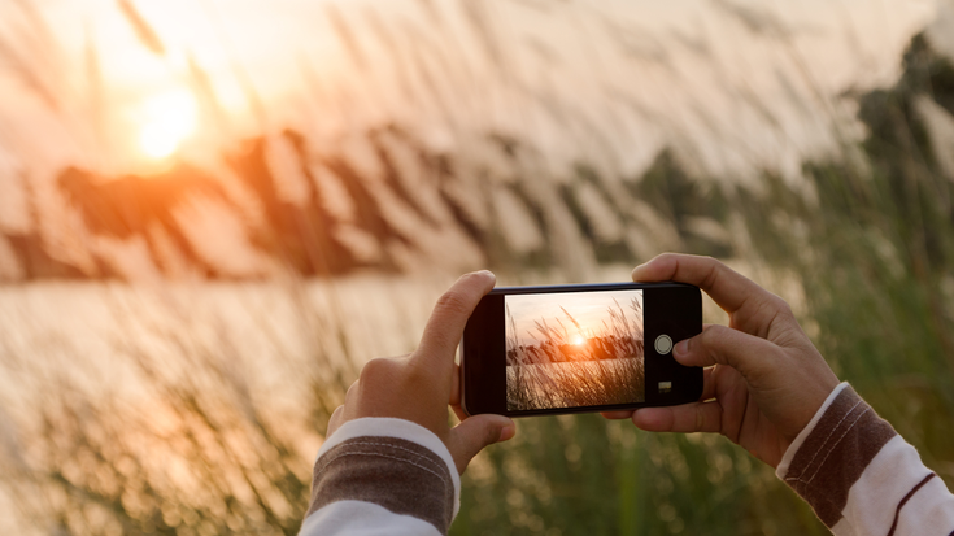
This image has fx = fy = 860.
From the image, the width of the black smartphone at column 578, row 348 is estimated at 73 millimeters.
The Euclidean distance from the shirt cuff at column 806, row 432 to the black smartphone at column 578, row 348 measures 131 millimeters.
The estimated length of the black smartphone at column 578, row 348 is 141 millimeters.
